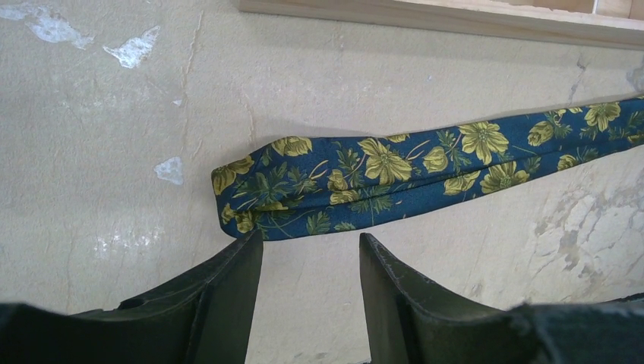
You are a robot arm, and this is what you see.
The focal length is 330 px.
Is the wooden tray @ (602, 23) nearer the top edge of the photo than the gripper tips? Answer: Yes.
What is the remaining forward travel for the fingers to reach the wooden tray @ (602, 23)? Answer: That'd be 143 mm.
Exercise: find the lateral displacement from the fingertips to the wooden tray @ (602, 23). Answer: Close to 191 mm right.
